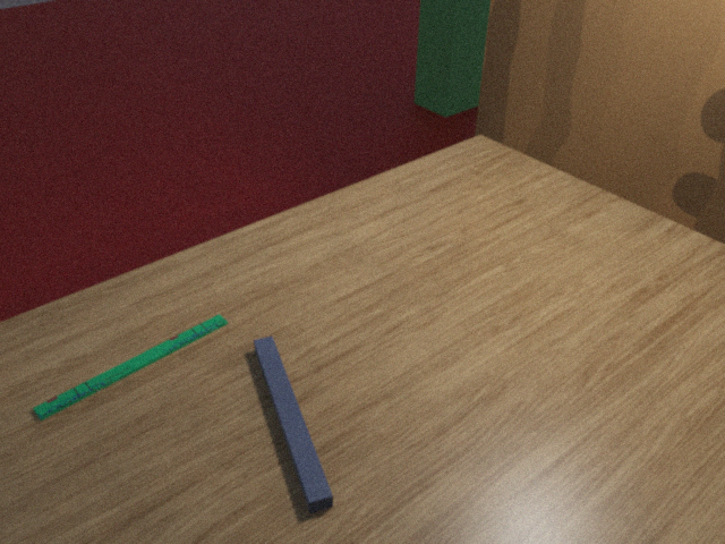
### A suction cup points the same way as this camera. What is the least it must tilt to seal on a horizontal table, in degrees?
54

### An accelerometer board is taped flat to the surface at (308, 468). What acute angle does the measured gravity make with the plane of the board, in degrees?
90

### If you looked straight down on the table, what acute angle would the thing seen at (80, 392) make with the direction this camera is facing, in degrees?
46

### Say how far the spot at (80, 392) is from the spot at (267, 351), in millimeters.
175

